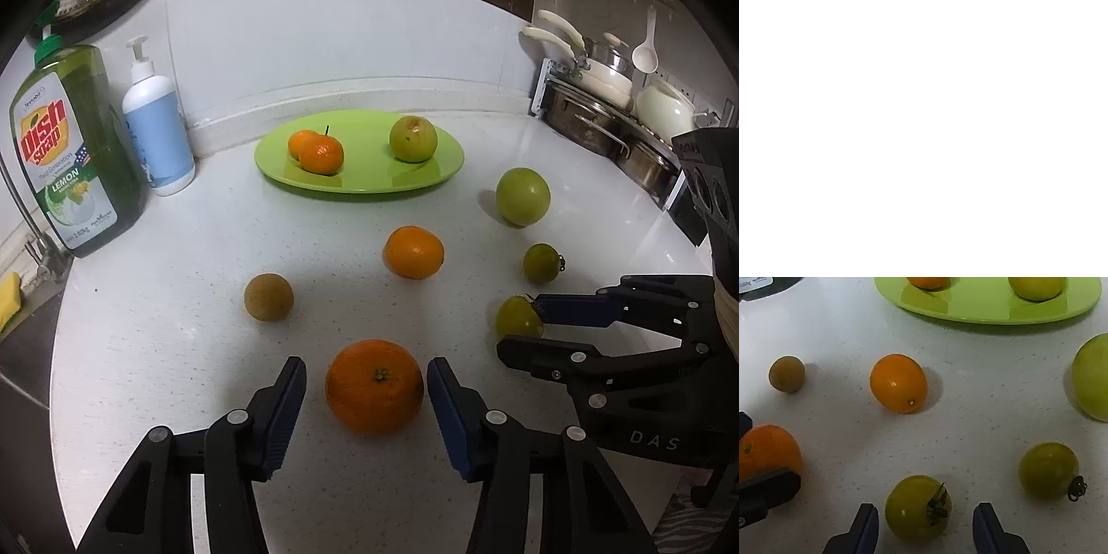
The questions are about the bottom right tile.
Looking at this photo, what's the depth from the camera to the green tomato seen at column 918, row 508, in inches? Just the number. 4.4
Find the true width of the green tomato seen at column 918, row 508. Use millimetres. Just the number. 27
